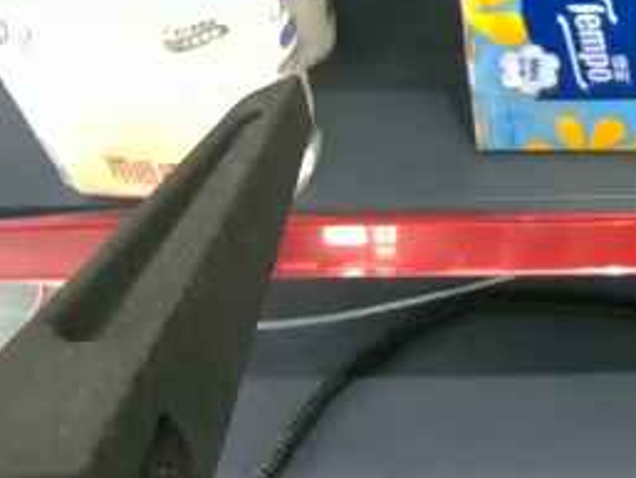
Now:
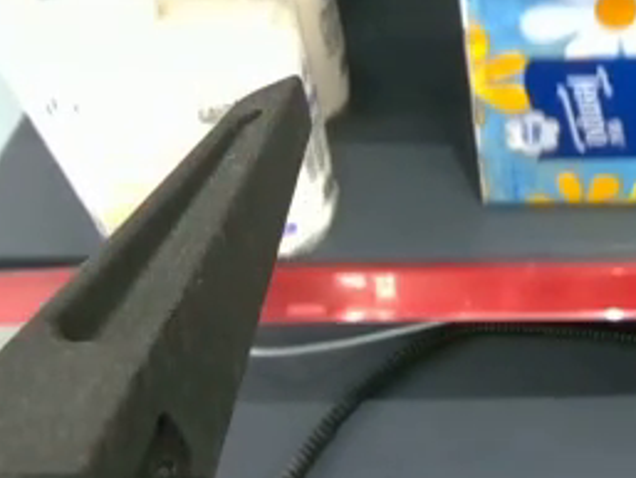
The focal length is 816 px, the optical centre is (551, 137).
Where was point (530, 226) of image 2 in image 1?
[529, 174]
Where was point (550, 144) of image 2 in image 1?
[550, 82]
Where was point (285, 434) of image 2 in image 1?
[273, 411]
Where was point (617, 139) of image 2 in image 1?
[622, 77]
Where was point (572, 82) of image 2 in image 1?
[574, 10]
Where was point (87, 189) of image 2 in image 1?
[48, 132]
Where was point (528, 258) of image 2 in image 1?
[526, 208]
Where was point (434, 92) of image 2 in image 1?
[426, 39]
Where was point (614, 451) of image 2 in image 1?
[618, 429]
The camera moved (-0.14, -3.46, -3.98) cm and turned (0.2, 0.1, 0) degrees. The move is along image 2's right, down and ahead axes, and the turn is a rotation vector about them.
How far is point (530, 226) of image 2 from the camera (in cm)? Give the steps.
In image 1: (529, 174)
Lens distortion: small
With the camera's turn undone = (529, 174) rotated by (-0.2, -0.1, 0) degrees = (528, 177)
Disparity in y = 177 - 226 = -49 px
Pixels from centre = 177 - 137 = 40 px
Depth = (focal length * move down - pixels from centre * move ahead) / disparity = (816 * (-3.46) - 40 * (-3.98)) / (-49) = (-2823.36 - (-159.2)) / (-49) = -2664.16 / (-49) = 54.4 cm
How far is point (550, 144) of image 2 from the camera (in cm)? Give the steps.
In image 1: (550, 82)
Lens distortion: small
With the camera's turn undone = (550, 82) rotated by (-0.2, -0.1, 0) degrees = (549, 85)
Disparity in y = 85 - 144 = -59 px
Pixels from centre = 85 - 137 = -52 px
Depth = (focal length * move down - pixels from centre * move ahead) / disparity = (816 * (-3.46) - (-52) * (-3.98)) / (-59) = (-2823.36 - 206.96) / (-59) = -3030.32 / (-59) = 51.4 cm
